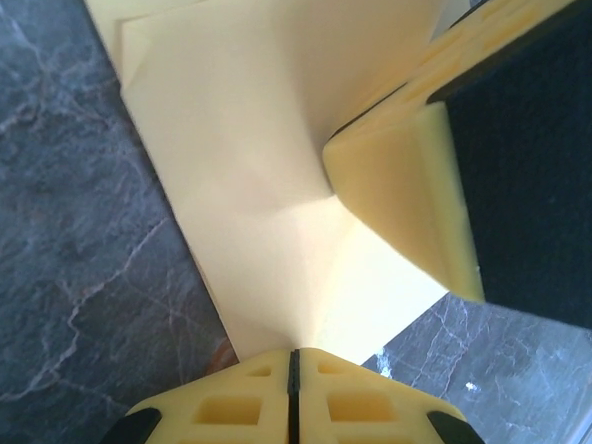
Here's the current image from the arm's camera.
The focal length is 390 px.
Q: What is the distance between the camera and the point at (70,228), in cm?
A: 6.3 cm
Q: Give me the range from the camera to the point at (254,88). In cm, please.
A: 7.5 cm
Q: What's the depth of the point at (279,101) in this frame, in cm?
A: 7.9 cm
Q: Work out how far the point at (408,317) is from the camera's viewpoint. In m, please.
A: 0.116 m
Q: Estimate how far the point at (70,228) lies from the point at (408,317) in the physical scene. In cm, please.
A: 9.2 cm
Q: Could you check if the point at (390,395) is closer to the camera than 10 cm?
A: yes
